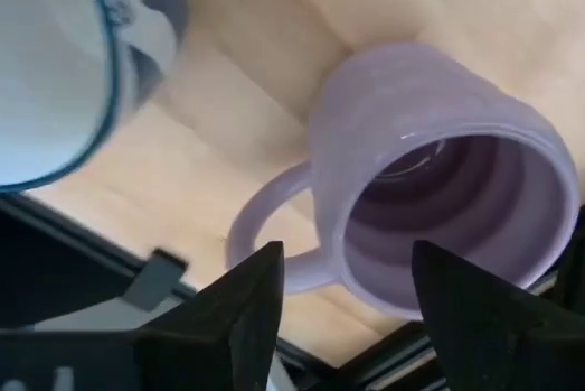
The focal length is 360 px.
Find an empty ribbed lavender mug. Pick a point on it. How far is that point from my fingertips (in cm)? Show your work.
Where the fingertips would meet: at (353, 254), depth ≈ 10.9 cm
Empty ribbed lavender mug: at (444, 179), depth ≈ 17.9 cm
Forward = object depth − fingertip depth = 17.9 − 10.9 = 7.0 cm
Right of the fingertips ≈ 5.2 cm
Down from the fingertips ≈ -2.5 cm
Distance = √(forward² + right² + down²) = √(7.0² + 5.2² + (-2.5)²) = 9.1 cm
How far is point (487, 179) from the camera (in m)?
0.153
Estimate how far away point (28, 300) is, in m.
0.262
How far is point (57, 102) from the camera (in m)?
0.092
